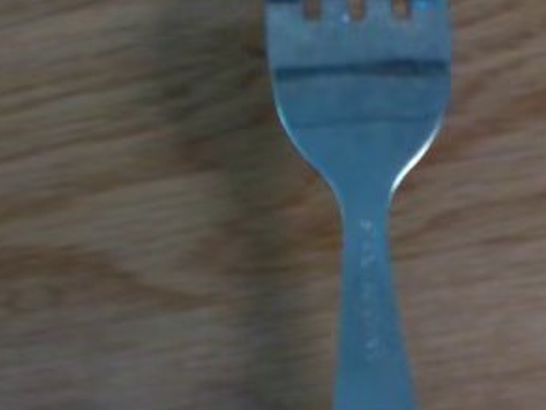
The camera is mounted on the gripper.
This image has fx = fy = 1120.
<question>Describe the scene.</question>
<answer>A bluish-grey fork lies on a brown wood-grain surface, with its tines pointing toward the top of the photo. The tips of the tines and the end of the handle are out of view. The image is a little blurry, and there is faint raised or stamped lettering on the handle.</answer>
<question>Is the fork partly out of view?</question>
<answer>Yes, it's cut off.</answer>
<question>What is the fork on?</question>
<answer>The fork is on a wood-grain surface.</answer>
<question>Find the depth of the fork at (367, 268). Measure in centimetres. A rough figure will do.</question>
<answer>around 16 cm</answer>
